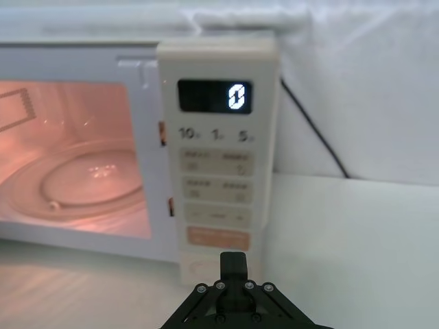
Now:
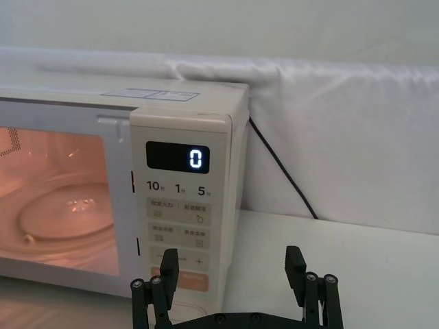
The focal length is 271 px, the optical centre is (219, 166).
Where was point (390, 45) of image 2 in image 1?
out of view
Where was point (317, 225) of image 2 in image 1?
[352, 184]
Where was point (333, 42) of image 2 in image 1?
out of view
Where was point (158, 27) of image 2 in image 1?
out of view
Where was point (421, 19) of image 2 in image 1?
out of view
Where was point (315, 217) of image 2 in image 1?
[348, 176]
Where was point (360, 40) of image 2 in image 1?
out of view
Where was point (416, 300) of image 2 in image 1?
out of view
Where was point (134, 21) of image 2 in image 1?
out of view
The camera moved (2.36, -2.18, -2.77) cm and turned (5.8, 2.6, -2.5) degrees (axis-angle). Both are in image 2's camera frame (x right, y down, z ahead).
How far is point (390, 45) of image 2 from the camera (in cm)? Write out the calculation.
Same point in image 1: out of view, so can't triangulate
Depth ~ 49.1 cm
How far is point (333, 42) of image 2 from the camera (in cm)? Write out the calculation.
Same point in image 1: out of view, so can't triangulate
Depth ~ 50.7 cm
